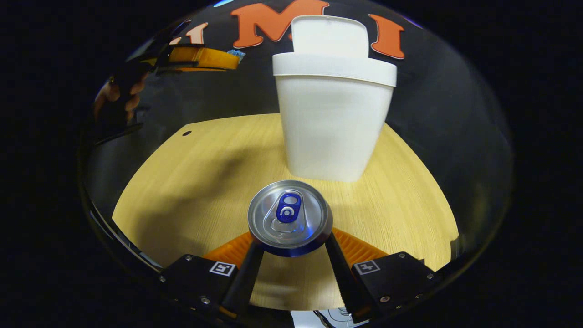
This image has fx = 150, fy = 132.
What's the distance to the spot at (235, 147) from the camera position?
41.8 centimeters
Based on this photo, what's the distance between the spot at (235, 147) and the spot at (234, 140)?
5.4 centimeters
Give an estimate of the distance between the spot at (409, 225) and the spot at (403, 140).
60.0 centimeters
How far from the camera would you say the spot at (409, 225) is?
18.4 centimeters
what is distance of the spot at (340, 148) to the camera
24.8 centimeters
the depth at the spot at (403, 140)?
57.7 centimeters
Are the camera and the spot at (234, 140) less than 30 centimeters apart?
No
